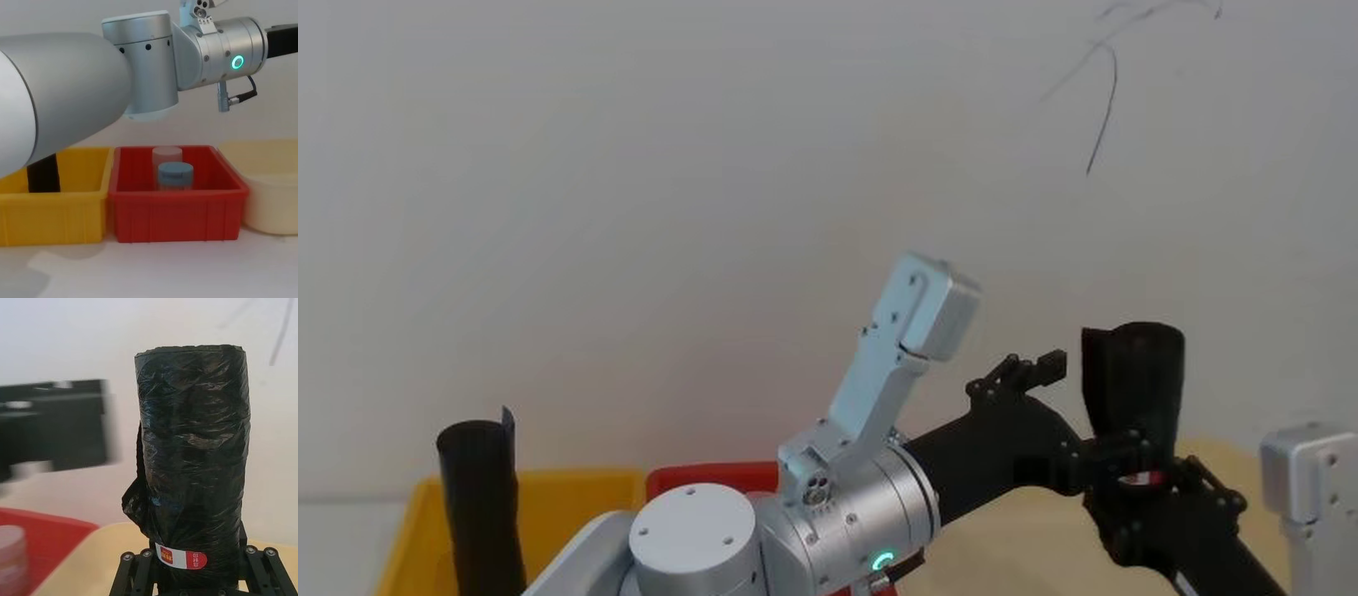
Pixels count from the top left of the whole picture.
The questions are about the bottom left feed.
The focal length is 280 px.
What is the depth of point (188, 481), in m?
0.111
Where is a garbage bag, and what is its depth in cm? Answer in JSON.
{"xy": [191, 453], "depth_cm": 10.7}
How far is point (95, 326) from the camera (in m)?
0.377
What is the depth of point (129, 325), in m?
0.364
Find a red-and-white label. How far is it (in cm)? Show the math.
Position in the image: (180, 558)
Endpoints: (157, 553), (206, 564)
Span in the image = √((206 - 157)² + (564 - 553)²) = 50 px
Physical span ≈ 2.4 cm
Depth = focal length · physical span / span in the image = 280 · 2.4 / 50 = 13.4 cm
